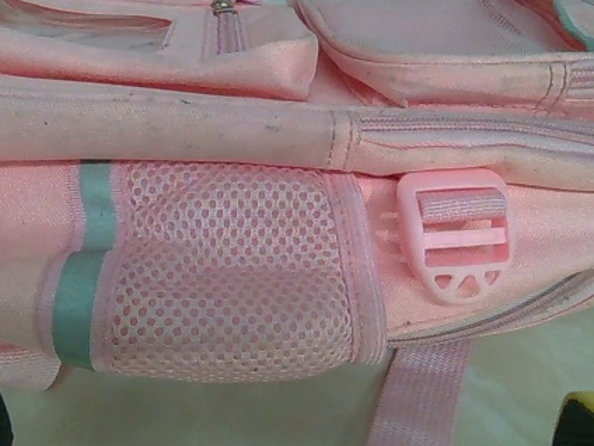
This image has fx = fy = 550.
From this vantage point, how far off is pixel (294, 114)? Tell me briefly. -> Maybe 15.9cm.
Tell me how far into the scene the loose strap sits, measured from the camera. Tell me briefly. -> Estimated at 18.2cm.
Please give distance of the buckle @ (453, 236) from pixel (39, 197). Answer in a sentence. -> They're about 11.9cm apart.
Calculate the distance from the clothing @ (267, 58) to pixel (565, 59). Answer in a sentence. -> I'd need a view that shows the clothing, and this one doesn't.
